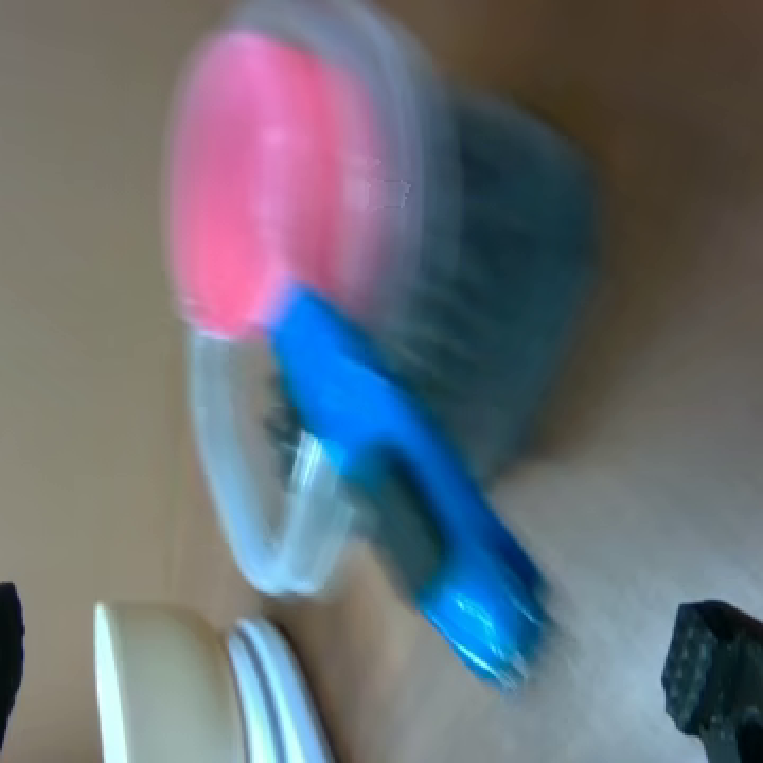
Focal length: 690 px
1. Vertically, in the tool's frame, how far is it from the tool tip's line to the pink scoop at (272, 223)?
4.0 cm up
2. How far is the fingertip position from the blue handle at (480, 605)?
about 1.9 cm
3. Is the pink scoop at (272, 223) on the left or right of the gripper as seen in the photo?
left
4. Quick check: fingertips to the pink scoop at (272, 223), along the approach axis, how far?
about 7.8 cm
